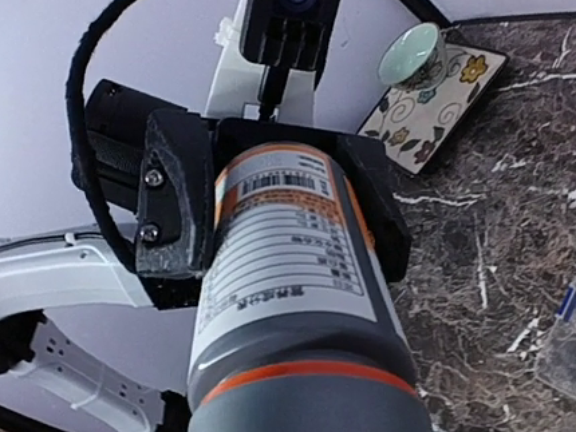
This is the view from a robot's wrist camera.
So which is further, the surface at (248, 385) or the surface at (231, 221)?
surface at (231, 221)
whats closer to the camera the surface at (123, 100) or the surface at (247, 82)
surface at (247, 82)
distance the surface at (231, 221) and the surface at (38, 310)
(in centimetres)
39.8
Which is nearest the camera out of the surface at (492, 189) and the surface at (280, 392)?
surface at (280, 392)
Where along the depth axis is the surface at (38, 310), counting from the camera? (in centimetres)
42.2
